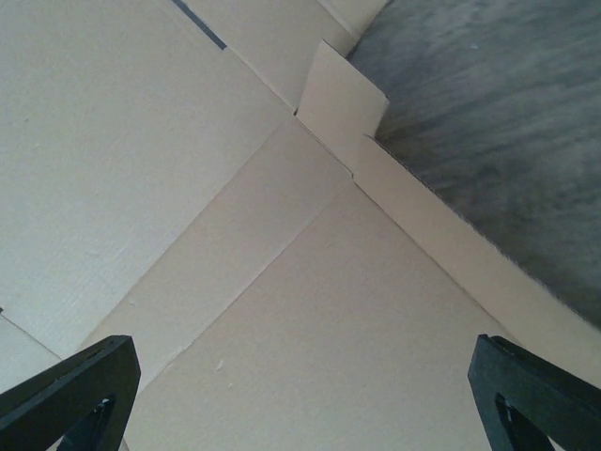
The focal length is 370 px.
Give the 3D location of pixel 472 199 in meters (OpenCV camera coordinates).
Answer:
(0.091, -0.013, 0.190)

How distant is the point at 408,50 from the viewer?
8.48 inches

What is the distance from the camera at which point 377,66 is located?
0.226m

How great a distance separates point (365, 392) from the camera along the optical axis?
0.700ft

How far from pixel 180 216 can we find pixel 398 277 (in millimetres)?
167

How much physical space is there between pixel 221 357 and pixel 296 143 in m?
0.160

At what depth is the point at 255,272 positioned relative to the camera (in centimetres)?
25.2

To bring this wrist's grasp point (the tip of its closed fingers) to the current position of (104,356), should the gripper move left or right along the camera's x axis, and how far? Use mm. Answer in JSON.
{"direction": "left", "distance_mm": 47}

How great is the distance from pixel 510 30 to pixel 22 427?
23.9 cm

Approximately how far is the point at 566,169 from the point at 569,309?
0.209 feet

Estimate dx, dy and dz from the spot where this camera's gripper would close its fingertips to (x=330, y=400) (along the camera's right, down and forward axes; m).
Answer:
(0.018, 0.074, 0.131)

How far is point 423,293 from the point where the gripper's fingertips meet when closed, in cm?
12.2

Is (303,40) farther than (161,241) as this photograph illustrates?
No

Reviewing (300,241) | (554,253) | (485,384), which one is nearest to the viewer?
(485,384)

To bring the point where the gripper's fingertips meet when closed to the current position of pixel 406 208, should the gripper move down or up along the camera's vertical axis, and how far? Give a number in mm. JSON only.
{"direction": "up", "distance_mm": 44}

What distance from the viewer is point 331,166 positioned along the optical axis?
0.231 meters

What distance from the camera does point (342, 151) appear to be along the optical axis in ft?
0.734

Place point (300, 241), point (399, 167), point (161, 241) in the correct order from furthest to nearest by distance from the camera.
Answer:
point (161, 241)
point (300, 241)
point (399, 167)

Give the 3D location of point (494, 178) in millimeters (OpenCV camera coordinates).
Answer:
(100, -24, 185)

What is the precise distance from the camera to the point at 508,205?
0.181 meters

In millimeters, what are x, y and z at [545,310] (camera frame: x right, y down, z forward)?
(110, 38, 161)

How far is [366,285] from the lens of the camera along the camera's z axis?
0.214 m

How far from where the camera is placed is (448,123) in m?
0.200

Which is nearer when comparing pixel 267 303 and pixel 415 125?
pixel 415 125

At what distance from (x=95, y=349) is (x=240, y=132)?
20.3 cm

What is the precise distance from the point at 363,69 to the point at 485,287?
0.487ft
